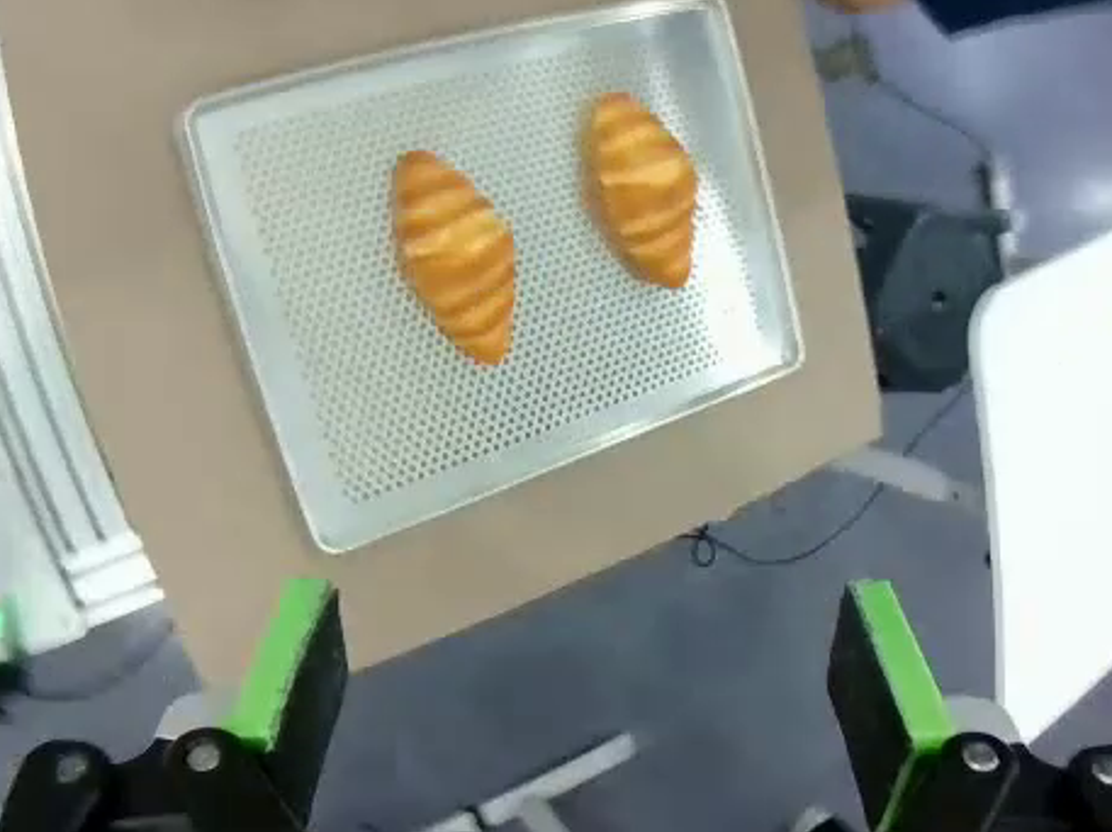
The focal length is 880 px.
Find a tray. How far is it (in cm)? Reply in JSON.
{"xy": [392, 429], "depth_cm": 58.1}
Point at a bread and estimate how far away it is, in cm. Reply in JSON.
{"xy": [453, 239], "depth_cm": 54.0}
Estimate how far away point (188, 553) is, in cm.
53.1
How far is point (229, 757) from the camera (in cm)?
8.9
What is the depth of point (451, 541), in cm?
60.9
